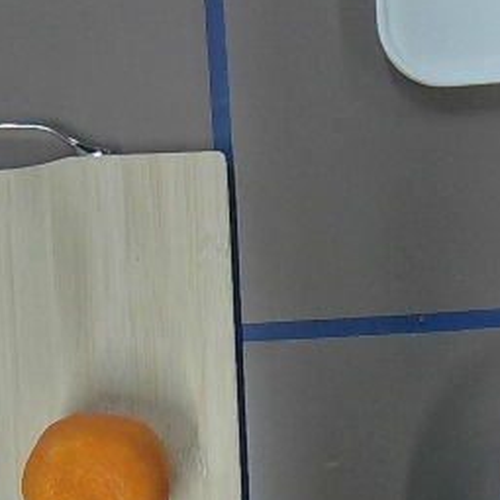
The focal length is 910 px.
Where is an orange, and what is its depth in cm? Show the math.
Pixel: (99, 471)
Edge pixels: (22, 486), (167, 486)
Apparent span = 167 − 22 = 145 px
Actual span ≈ 6.8 cm
Depth = focal length × actual span ÷ apparent span = 910 × 6.8 ÷ 145 = 42.7 cm
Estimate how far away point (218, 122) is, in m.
0.48
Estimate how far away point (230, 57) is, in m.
0.47
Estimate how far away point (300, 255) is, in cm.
48.3
